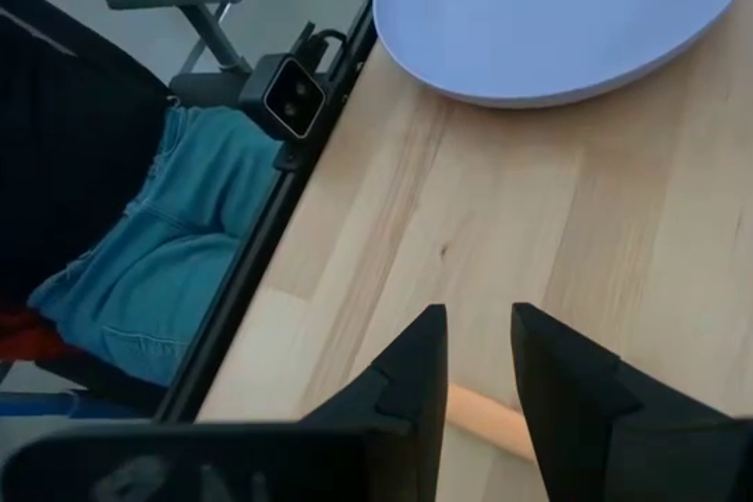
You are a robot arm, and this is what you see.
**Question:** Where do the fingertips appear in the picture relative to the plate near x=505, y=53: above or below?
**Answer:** below

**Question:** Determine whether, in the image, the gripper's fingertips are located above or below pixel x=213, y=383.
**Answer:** above

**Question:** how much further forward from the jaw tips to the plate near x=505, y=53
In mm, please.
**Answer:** 250 millimetres

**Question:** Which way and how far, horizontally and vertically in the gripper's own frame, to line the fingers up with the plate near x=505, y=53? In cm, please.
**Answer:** 3.1 centimetres right / 7.5 centimetres up

